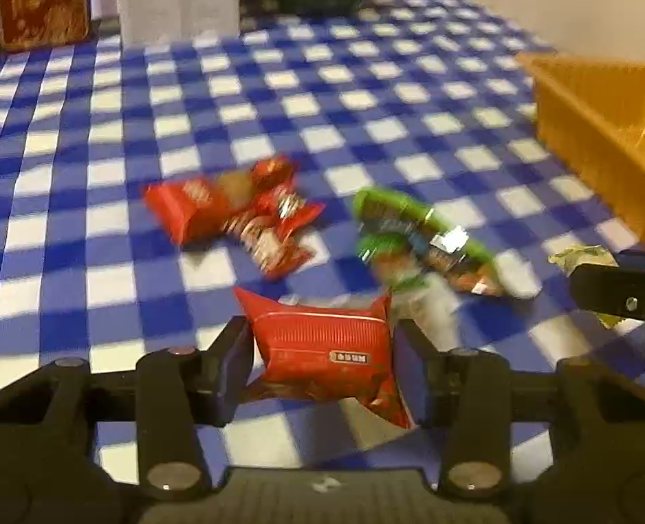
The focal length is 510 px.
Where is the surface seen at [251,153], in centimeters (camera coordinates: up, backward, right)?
(7.8, -36.1, -5.1)

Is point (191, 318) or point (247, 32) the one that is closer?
point (191, 318)

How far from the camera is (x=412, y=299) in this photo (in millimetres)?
239

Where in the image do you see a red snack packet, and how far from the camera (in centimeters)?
[322, 354], 14.2 centimeters

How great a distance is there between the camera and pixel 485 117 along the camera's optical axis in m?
0.427

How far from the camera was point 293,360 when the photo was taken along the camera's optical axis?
0.458 feet

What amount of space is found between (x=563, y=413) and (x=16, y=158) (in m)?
0.385

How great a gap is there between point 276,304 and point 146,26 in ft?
1.479

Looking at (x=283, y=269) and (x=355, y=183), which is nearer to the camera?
(x=283, y=269)

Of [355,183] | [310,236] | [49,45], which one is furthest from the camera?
[49,45]

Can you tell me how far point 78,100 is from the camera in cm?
40.3

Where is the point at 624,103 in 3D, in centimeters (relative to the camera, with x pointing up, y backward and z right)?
(14.8, -42.3, 29.8)

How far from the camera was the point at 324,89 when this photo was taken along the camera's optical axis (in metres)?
0.442

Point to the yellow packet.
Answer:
(583,259)

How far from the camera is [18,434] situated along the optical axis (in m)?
0.065

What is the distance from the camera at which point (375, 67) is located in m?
0.482

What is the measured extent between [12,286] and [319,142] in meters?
0.238

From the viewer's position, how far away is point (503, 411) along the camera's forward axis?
3.10 inches

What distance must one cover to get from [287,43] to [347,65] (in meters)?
0.079
